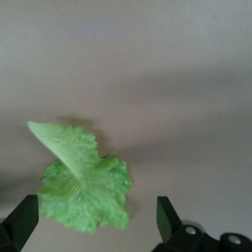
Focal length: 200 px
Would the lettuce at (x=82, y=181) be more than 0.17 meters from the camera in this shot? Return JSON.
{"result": true}
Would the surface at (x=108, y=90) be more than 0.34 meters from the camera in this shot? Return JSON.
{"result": false}
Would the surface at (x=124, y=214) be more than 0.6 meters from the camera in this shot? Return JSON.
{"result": false}
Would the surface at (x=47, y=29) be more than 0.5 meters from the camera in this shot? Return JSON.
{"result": false}
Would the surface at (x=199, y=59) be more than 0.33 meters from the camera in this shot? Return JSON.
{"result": false}
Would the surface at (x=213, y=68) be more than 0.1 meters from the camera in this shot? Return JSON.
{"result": true}
